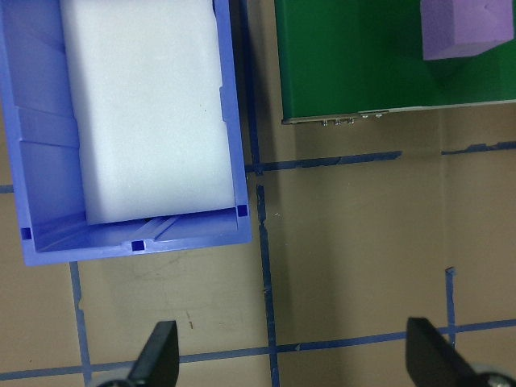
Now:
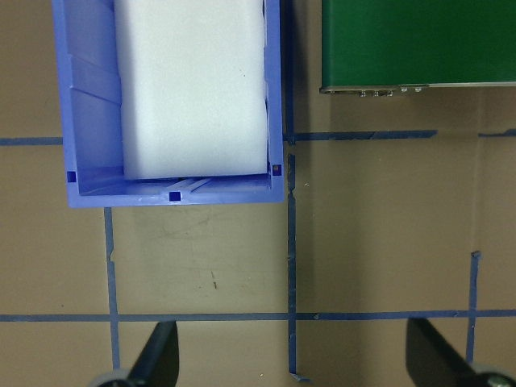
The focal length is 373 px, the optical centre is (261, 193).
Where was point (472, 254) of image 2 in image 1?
[446, 270]
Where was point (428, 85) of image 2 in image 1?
[388, 111]
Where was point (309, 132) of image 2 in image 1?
[275, 162]
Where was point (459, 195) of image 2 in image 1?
[429, 213]
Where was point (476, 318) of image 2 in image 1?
[456, 334]
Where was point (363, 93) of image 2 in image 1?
[325, 122]
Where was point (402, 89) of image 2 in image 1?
[363, 116]
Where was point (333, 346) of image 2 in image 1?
[317, 376]
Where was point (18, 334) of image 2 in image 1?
out of view
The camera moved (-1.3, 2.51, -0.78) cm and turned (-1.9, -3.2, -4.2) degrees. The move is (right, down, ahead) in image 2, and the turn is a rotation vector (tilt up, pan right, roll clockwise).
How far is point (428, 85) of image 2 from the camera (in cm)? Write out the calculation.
Same point in image 1: (388, 111)
Lens distortion: small
With the camera's turn undone = (388, 111) rotated by (1.9, 3.2, 4.2) degrees = (419, 107)
Shift in y = 107 - 85 = 22 px
Pixels from centre = 107 - 193 = -86 px
Depth = (focal length * move down - pixels from centre * move ahead) / shift = (373 * 2.51 - (-86) * (-0.78)) / 22 = (936.23 - 67.08) / 22 = 869.15 / 22 = 39.5 cm
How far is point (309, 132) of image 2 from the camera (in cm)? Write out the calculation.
Same point in image 1: (275, 162)
Lens distortion: small
With the camera's turn undone = (275, 162) rotated by (1.9, 3.2, 4.2) degrees = (299, 151)
Shift in y = 151 - 132 = 19 px
Pixels from centre = 151 - 193 = -42 px
Depth = (focal length * move down - pixels from centre * move ahead) / shift = (373 * 2.51 - (-42) * (-0.78)) / 19 = (936.23 - 32.76) / 19 = 903.47 / 19 = 47.6 cm
